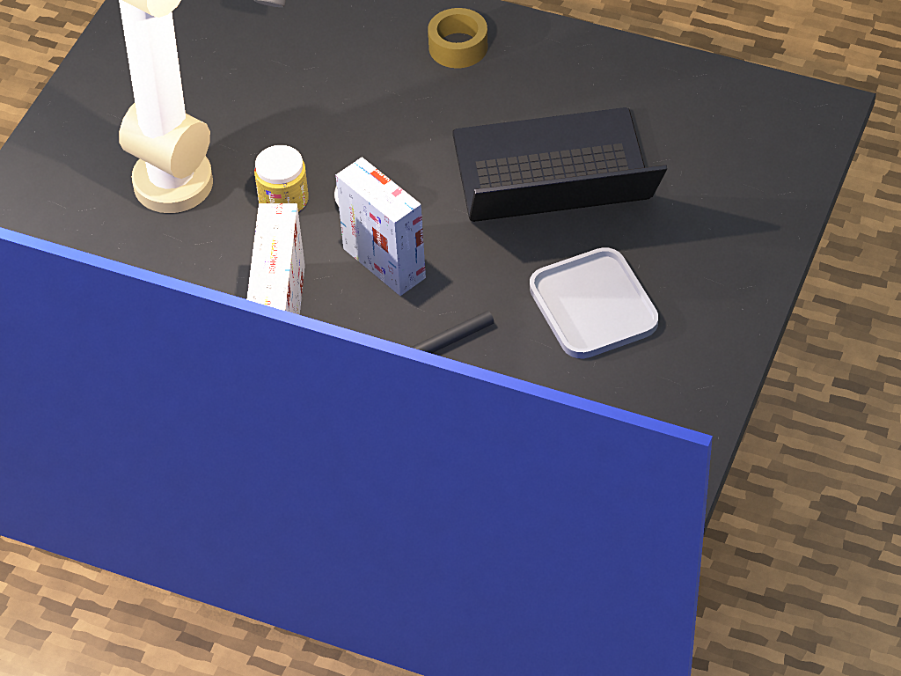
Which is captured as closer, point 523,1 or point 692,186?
point 692,186

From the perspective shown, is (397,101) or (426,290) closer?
(426,290)

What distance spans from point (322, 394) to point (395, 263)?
339 millimetres

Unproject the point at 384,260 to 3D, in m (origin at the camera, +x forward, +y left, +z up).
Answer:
(3.925, 0.110, 0.131)

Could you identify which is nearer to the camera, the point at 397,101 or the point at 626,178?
the point at 626,178

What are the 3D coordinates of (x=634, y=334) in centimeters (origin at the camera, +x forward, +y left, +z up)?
(386.9, -30.6, 0.5)

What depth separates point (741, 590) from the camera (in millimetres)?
4322

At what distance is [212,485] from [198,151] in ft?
1.896

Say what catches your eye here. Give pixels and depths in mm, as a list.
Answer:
- jar (281,177): 4008 mm

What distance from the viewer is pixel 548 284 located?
12.996 feet

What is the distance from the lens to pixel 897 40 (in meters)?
5.212

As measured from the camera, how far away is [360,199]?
3.864 metres

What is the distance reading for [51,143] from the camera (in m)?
4.214

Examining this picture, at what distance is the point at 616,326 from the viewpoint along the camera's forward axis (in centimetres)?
390.0

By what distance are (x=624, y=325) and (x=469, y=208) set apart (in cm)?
36.8

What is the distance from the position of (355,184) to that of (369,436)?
44.5 cm

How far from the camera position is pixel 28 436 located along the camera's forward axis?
4.121 m

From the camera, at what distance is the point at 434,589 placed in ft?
13.067
